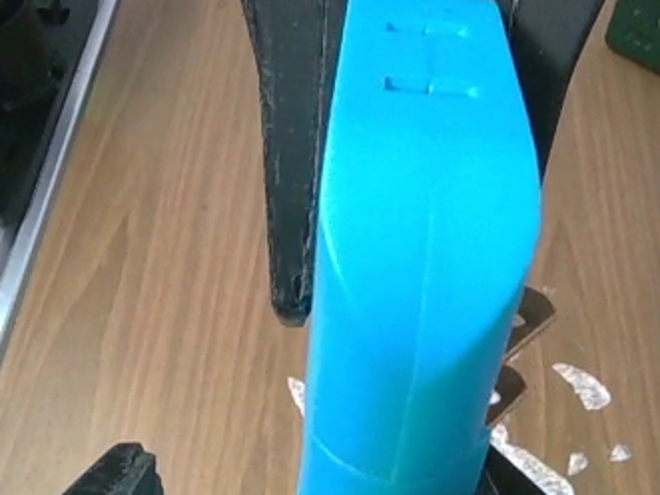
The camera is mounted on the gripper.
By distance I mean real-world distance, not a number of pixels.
Q: distance between the spot at pixel <320, 342> and the spot at pixel <453, 408>?
Answer:
Looks like 1.2 cm.
How far is the spot at pixel <489, 368> to the spot at pixel <238, 88>?
Answer:
Best guess: 41.7 cm.
Camera distance of the spot at pixel <232, 422>?
Answer:
35.0 cm, roughly.
What depth does the camera see the spot at pixel <320, 342> at?
Answer:
Maybe 6.3 cm.
depth of the spot at pixel <228, 252>
Answer:
Around 39.8 cm.
